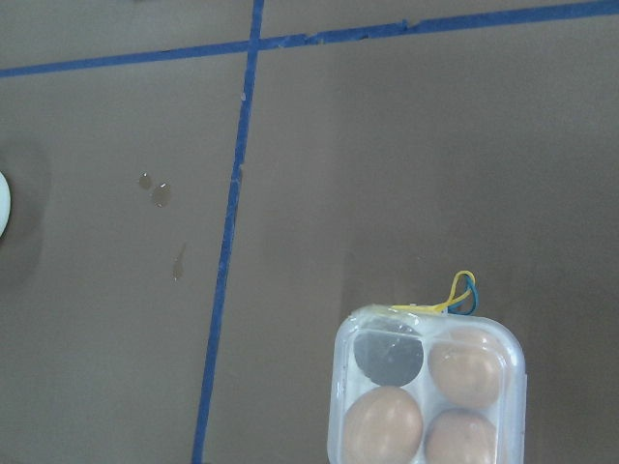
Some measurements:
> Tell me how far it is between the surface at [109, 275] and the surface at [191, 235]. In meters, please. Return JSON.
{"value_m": 0.098}
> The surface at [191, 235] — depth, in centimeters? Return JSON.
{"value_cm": 38.3}
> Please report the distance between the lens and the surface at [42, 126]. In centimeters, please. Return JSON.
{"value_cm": 47.9}
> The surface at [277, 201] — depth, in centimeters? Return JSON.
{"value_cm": 35.4}
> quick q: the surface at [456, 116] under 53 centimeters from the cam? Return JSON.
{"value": true}
